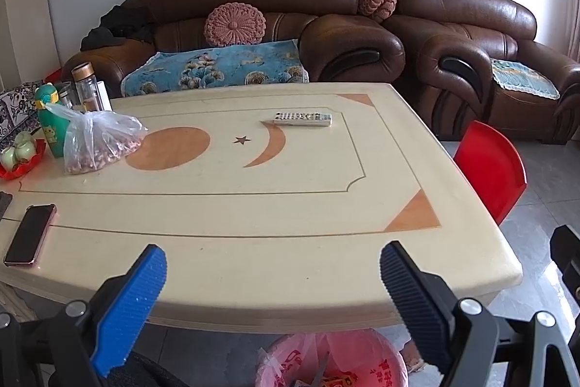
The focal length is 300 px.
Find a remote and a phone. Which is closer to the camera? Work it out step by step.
Remote: at (312, 119), depth: about 72.2 cm
Phone: at (28, 240), depth: about 40.8 cm
Depths: 40.8 < 72.2
Closer: phone
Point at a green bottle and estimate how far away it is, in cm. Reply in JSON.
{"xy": [55, 125], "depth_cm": 62.7}
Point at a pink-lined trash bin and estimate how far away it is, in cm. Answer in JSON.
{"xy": [363, 354], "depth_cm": 50.3}
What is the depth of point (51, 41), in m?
2.097
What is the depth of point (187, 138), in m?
0.712
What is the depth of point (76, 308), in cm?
7.3
